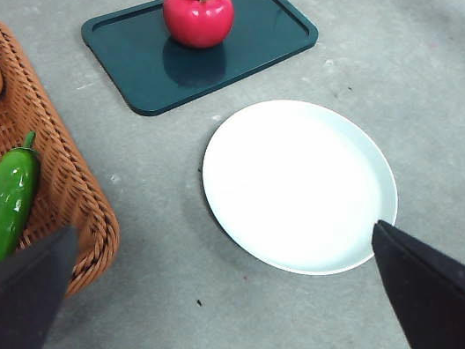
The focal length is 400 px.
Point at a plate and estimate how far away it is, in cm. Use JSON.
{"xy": [229, 181], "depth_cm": 38.1}
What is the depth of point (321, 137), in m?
0.42
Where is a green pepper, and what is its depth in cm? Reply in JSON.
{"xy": [3, 204], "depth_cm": 30.9}
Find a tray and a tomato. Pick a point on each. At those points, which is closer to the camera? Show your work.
Tray: at (274, 31), depth ≈ 52.1 cm
Tomato: at (197, 12), depth ≈ 43.6 cm
Comparison: 43.6 < 52.1
Answer: tomato
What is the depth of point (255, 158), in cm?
40.2
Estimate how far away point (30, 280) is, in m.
0.10
